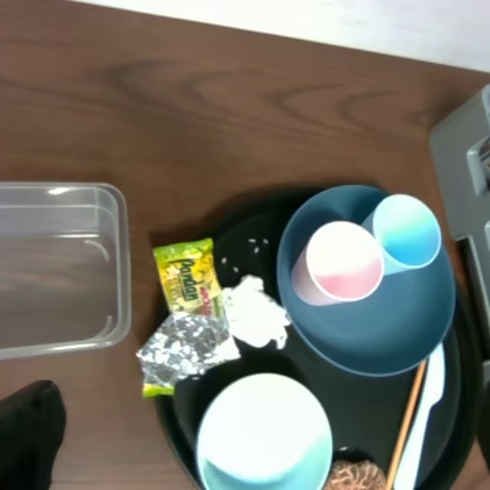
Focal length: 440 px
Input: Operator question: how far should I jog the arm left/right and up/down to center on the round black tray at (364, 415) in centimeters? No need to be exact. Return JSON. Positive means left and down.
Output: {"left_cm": -10, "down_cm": 29}
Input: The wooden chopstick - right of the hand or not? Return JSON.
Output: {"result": true}
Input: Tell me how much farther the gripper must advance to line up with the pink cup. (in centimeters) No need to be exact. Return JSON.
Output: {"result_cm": 31}
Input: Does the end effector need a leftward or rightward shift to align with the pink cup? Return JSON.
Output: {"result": "right"}
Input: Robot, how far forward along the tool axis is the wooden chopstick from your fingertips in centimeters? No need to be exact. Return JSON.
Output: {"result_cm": 31}
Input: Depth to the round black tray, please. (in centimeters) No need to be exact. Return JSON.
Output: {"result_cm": 46}
